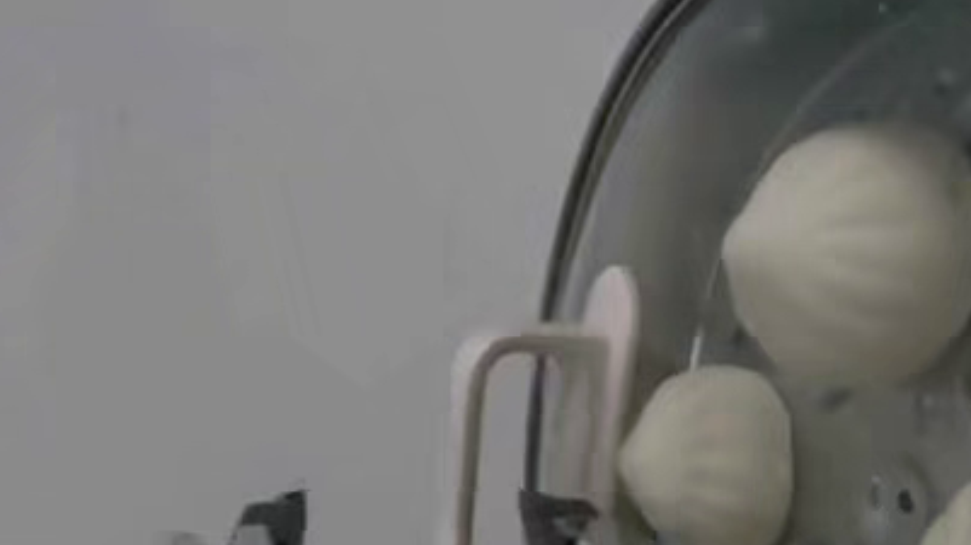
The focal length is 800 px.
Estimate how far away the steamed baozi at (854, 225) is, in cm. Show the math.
Physical span: about 7.4 cm
Endpoints: (854, 127), (854, 383)
Span in pixels = 383 - 127 = 256 px
Distance from the camera = focal length * physical span / span in pixels = 800 * 7.4 / 256 = 23.1 cm
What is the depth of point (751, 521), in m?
0.274
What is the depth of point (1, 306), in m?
0.505
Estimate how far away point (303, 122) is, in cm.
52.0
